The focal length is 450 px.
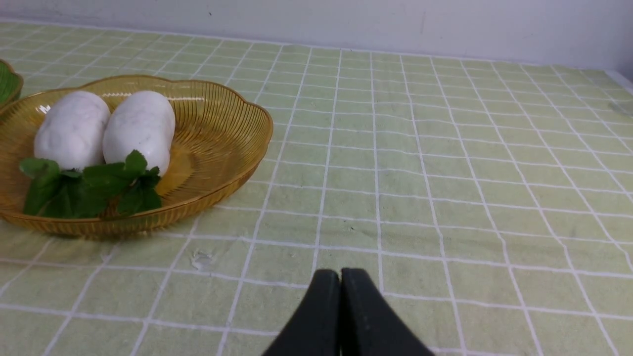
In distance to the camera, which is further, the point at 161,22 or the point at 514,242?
the point at 161,22

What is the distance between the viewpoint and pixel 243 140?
16.76 inches

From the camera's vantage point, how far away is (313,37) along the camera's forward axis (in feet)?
2.37

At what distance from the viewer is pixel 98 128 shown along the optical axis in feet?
1.22

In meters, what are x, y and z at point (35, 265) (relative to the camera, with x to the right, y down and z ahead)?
(-0.197, 0.054, 0.305)

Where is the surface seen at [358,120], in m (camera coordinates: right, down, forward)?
(0.038, -0.076, 0.514)

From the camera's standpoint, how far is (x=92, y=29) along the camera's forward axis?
2.370ft

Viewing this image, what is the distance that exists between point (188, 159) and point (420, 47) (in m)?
0.45

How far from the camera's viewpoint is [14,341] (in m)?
0.26

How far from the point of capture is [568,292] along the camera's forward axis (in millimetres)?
313

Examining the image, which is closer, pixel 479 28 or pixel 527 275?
pixel 527 275

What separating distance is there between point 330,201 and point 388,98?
0.784 feet

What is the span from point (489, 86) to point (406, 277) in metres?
0.41

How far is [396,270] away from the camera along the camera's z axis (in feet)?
1.05

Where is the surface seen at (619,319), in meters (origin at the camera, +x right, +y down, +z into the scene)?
(0.194, 0.088, 0.296)

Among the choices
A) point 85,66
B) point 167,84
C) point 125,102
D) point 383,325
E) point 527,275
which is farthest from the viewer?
point 85,66

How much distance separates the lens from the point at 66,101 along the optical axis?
389mm

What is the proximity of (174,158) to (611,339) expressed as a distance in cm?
37.1

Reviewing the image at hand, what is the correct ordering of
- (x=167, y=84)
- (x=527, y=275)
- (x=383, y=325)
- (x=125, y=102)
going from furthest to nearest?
(x=167, y=84), (x=125, y=102), (x=527, y=275), (x=383, y=325)

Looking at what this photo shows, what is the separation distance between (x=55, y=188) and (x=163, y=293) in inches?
4.92

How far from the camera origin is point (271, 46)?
0.71 metres

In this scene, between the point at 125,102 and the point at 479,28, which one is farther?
the point at 479,28

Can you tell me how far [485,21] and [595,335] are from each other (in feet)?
1.76
